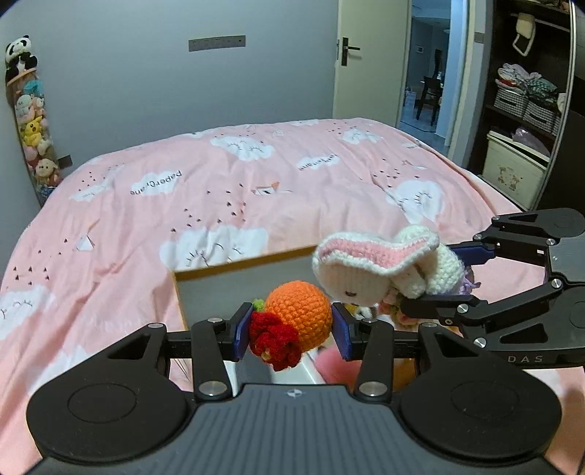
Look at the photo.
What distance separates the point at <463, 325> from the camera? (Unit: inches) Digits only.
5.1

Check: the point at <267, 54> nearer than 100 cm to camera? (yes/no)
no

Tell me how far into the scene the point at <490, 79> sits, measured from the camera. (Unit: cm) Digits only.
141.0

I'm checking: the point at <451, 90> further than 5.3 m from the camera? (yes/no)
no

